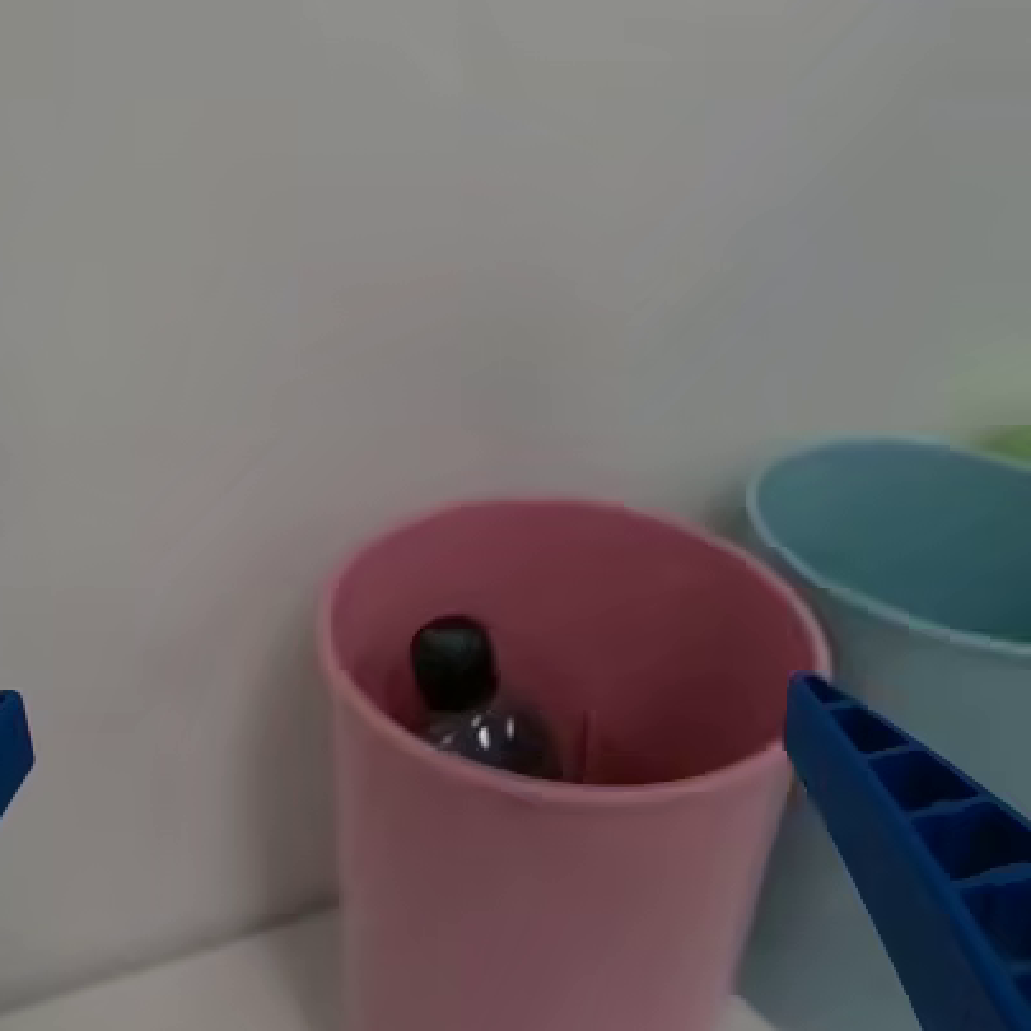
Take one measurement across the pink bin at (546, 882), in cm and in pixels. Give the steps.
Physical span ≈ 14.0 cm
Opposite edges: (336, 806), (747, 927)
Span in the image = sqrt((747 - 336)^2 + (927 - 806)^2) = 428 px
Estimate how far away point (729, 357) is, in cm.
43.3
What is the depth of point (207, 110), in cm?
32.3
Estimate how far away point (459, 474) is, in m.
0.408
